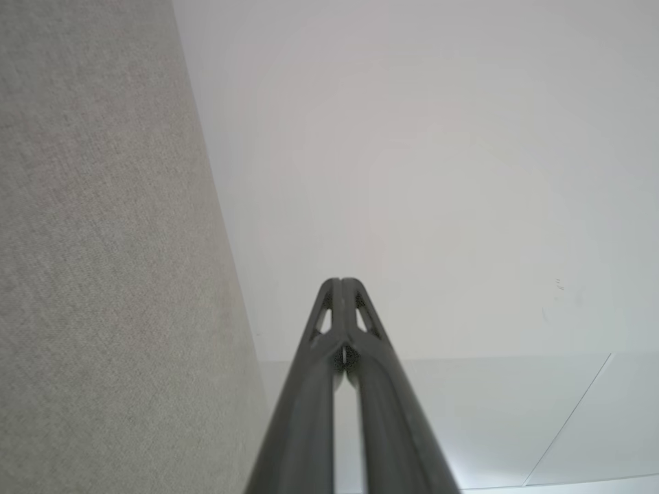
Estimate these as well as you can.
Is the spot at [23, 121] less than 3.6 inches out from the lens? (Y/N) N
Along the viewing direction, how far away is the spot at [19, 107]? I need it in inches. approximately 6 inches
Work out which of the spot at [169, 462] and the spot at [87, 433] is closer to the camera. the spot at [87, 433]
